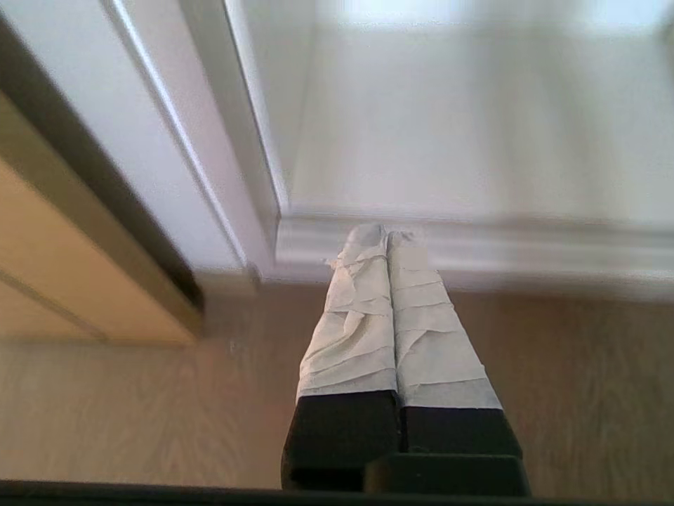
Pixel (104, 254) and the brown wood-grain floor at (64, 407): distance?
15.9 inches
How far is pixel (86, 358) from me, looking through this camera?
29.4 inches
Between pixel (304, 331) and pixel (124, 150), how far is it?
15.7 inches
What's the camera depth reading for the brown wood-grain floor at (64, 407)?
28.0 inches
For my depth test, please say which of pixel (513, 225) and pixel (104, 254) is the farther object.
pixel (513, 225)
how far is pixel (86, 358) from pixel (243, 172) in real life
17.9 inches
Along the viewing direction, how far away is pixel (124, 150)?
18.8 inches
